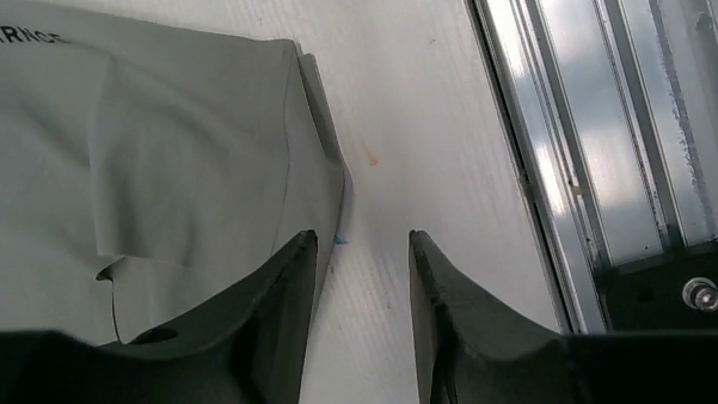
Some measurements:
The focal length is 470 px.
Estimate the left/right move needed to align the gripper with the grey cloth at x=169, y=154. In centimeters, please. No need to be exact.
Left by 9 centimeters
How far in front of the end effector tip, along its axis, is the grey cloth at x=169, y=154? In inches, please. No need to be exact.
Around 2 inches
